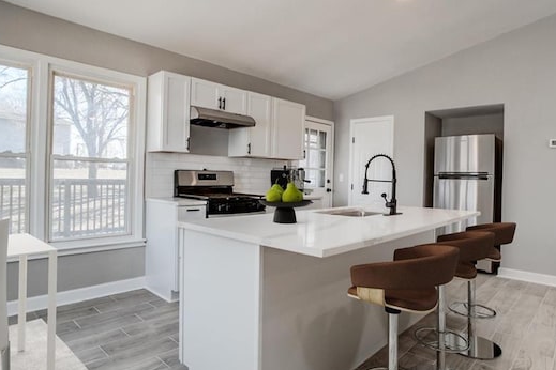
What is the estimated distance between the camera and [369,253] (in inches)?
95.1

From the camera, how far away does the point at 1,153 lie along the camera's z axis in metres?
2.86

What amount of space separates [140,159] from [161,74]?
900 millimetres

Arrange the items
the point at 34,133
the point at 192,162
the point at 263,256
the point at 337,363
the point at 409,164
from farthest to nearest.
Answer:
the point at 409,164 → the point at 192,162 → the point at 34,133 → the point at 337,363 → the point at 263,256

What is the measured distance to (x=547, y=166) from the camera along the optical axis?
4.19m

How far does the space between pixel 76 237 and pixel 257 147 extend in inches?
86.2

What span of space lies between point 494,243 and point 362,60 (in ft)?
10.1

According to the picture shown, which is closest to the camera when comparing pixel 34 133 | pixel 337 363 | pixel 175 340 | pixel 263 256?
pixel 263 256

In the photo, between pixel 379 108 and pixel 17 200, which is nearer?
pixel 17 200

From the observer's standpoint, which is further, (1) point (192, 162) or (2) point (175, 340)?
(1) point (192, 162)

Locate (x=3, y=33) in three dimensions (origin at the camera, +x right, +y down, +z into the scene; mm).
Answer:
(-2198, -1217, 2790)

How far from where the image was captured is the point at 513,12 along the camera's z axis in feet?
13.1

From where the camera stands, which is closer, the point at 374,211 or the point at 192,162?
the point at 374,211

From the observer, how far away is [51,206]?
10.3 ft

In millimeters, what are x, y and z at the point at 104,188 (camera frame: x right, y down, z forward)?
(-1728, 34, 3505)

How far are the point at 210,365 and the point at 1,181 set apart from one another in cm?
238

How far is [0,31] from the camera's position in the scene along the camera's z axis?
9.11 ft

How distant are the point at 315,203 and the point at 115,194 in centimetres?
285

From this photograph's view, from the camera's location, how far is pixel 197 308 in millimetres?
1939

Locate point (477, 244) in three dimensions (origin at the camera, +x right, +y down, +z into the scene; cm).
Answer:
(117, 35, 207)

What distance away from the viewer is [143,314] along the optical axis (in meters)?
3.00

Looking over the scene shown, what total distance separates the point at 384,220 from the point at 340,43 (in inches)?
108

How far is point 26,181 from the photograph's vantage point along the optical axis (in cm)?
300
